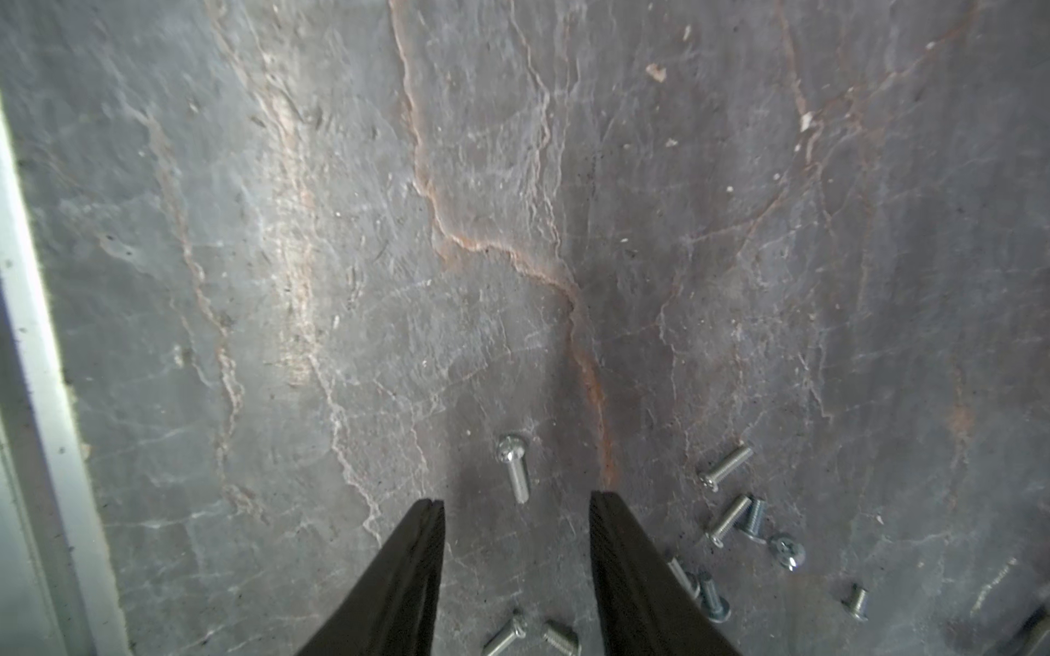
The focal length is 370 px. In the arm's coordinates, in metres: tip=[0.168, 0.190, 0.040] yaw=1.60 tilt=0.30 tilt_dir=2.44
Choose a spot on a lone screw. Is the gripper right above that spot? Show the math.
Lone screw: pixel (515, 468)
Going straight down, the gripper lands at: (500, 450)
Error right in the image ≈ 0.006 m
Error up in the image ≈ -0.008 m
Image right, in the arm's axes = (cos(yaw), sin(yaw)) = (cos(1.60), sin(1.60)) = (-0.029, 1.000)
Image up, in the arm's axes = (-sin(yaw), cos(yaw)) = (-1.000, -0.029)
Move = error right × image right + error up × image up = 0.006 × (-0.029, 1.000) + (-0.008) × (-1.000, -0.029) = (0.008, 0.006) m
Goal = tip + move = (0.168, 0.190) + (0.008, 0.006) = (0.176, 0.196) m
Length of the move = √(0.008² + 0.006²) = 0.010 m
Lined up (within 0.02 m)? 0.010 < 0.02, so yes
